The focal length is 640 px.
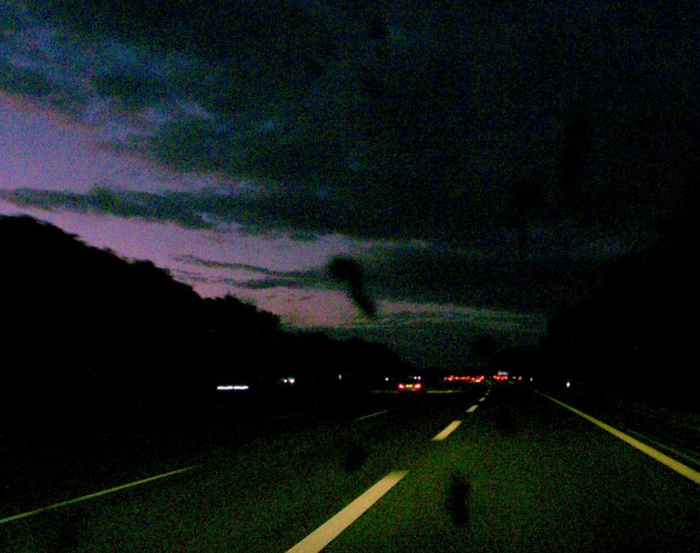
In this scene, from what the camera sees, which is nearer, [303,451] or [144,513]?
[144,513]

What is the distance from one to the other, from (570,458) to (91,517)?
740cm

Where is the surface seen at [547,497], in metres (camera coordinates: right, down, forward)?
(2.40, 2.70, 7.47)

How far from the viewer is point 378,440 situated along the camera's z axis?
15.7 metres

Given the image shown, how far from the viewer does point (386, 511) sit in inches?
283

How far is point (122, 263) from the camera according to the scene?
2935 inches

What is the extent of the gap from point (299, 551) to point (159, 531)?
197 cm

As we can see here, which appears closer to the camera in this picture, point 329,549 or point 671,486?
point 329,549

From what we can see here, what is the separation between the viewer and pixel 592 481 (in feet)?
27.1

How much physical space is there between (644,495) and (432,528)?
2.94 meters

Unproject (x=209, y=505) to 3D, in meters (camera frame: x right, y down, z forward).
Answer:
(-1.70, 2.79, 8.25)

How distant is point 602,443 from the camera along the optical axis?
1301 cm

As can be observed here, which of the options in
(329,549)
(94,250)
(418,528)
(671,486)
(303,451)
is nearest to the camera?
(329,549)

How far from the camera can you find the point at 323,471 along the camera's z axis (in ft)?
35.5

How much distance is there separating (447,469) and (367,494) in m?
2.30

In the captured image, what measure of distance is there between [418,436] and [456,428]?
2.41m

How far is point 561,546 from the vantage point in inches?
205

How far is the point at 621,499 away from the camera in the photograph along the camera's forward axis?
7015 millimetres

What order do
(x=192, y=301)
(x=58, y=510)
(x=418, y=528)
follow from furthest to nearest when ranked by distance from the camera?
(x=192, y=301) → (x=58, y=510) → (x=418, y=528)

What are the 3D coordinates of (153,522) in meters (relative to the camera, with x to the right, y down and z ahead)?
(-2.09, 2.66, 7.40)

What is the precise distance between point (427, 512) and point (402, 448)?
6.62 metres

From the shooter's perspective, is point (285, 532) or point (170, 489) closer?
point (285, 532)

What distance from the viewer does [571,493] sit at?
297 inches
